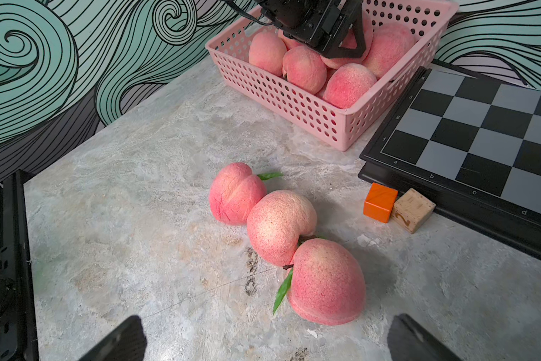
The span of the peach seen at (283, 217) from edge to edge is 0.075 meters.
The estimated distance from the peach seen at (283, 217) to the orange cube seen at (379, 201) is 0.116 meters.
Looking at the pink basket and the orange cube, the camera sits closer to the orange cube.
